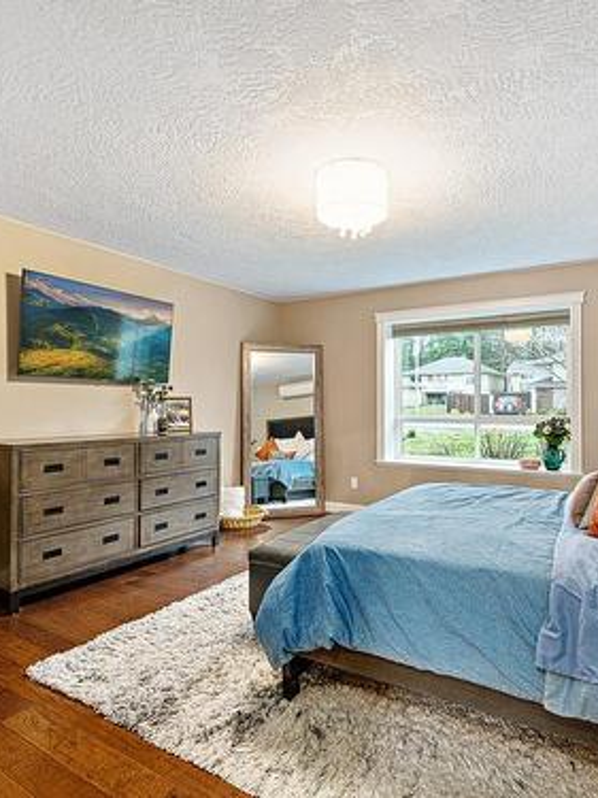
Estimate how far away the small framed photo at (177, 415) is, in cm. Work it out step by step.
Edge pixels: (175, 396), (175, 433)
True size: about 33.7 cm
Apparent size = 433 - 396 = 37 px
Focal length: about 470 px
Depth = focal length * true size / apparent size = 470 * 33.7 / 37 = 428.1 cm
